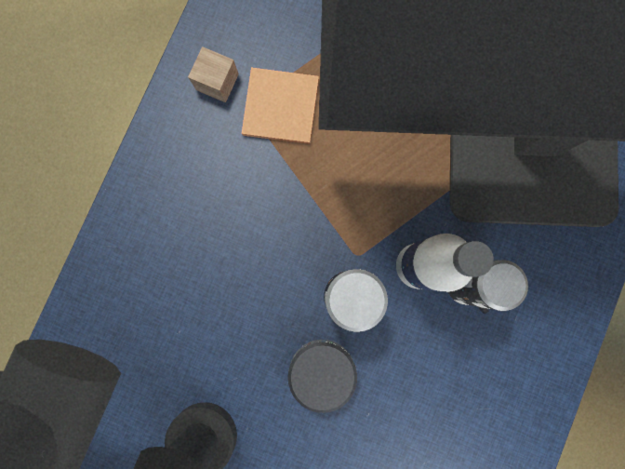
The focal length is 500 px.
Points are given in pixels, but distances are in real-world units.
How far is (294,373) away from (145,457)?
0.687 feet

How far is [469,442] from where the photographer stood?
2.073 ft

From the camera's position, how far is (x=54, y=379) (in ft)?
0.922

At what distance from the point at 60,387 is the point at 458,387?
1.631ft

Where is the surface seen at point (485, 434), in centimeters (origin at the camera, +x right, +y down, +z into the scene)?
(22.1, 25.4, 63.3)

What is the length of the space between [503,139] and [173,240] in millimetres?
455

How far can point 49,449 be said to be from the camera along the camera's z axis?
0.920ft

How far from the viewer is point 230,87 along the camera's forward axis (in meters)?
0.665

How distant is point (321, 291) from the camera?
2.130 ft

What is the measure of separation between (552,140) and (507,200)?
9.8 cm

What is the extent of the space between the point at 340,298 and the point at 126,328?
301 mm

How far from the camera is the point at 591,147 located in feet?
2.144

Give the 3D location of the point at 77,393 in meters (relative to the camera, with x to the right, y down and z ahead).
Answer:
(-0.135, 0.091, 0.287)

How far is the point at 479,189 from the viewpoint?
64.9 cm

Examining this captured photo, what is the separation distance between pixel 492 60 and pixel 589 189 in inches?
14.81

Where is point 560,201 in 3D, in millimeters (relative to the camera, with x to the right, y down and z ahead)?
(323, -43, 647)

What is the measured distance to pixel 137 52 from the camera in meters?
1.383

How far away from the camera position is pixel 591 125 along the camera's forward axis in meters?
0.492
